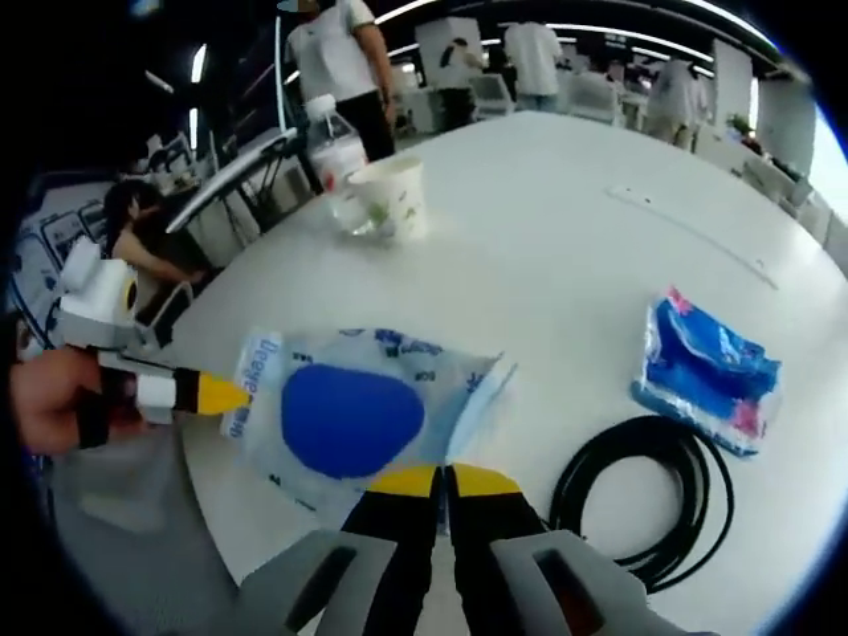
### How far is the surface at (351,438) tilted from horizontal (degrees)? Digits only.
2

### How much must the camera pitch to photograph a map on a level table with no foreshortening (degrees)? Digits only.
43

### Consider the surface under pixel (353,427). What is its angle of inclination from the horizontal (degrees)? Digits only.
1

